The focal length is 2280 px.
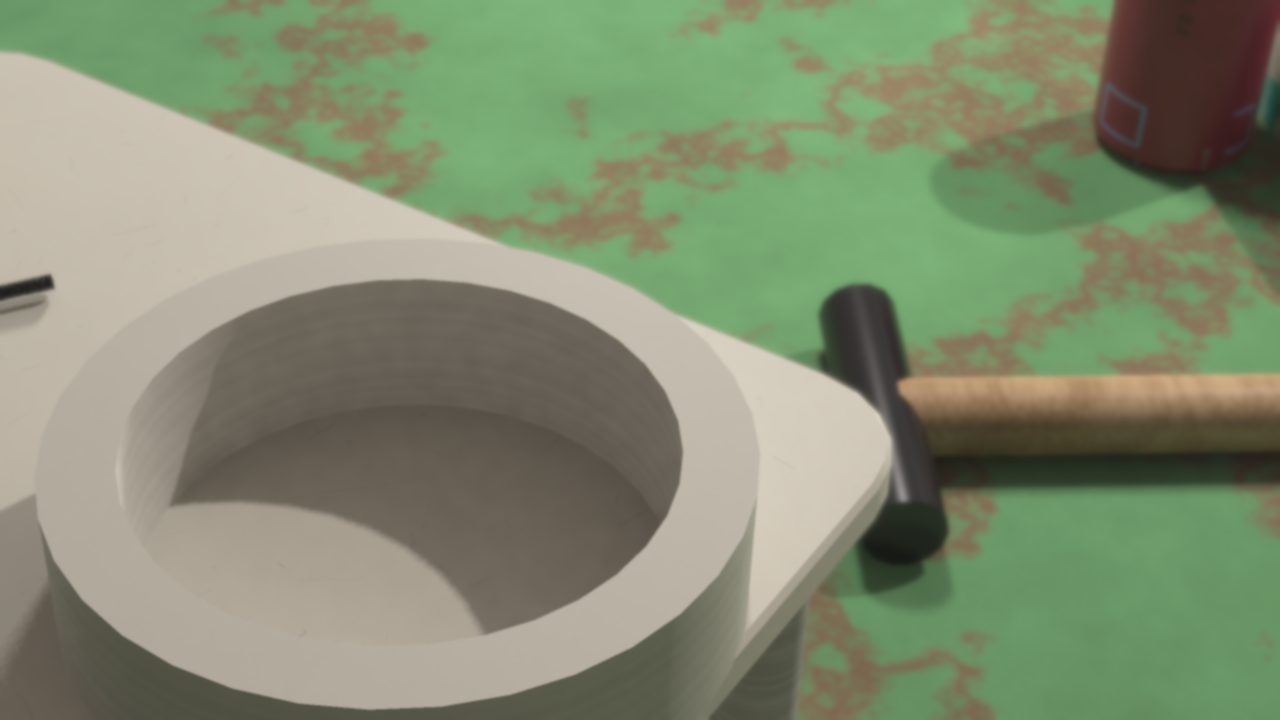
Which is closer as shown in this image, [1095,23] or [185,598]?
[185,598]

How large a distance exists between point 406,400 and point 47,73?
120 mm

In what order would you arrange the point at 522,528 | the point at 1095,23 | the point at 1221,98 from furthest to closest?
the point at 1095,23, the point at 1221,98, the point at 522,528

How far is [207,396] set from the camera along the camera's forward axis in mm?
332

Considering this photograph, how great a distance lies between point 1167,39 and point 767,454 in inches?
21.17

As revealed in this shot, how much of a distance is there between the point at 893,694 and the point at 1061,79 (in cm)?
35.9

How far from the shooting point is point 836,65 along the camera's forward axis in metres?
0.931

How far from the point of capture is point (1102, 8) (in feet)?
3.203

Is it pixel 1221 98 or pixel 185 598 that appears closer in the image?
pixel 185 598

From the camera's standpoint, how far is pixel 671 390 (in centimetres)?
31.9

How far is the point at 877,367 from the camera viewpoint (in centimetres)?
73.2

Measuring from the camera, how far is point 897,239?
2.739ft

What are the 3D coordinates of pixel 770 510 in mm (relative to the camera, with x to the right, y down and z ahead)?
(19, 22, 336)

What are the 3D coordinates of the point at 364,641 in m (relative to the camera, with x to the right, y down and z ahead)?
(-0.038, 0.039, 0.312)

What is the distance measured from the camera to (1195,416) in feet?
2.386

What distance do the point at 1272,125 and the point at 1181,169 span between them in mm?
59

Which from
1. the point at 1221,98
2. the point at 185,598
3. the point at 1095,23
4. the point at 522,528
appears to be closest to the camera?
the point at 185,598

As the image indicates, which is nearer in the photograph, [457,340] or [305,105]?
[457,340]

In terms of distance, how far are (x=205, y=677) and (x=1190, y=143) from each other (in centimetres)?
65.3

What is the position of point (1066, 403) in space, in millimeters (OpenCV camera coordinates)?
(136, 14, 725)

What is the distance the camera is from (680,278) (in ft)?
2.662

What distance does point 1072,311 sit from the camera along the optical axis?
2.637 ft

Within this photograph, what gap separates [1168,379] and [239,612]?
0.476 meters
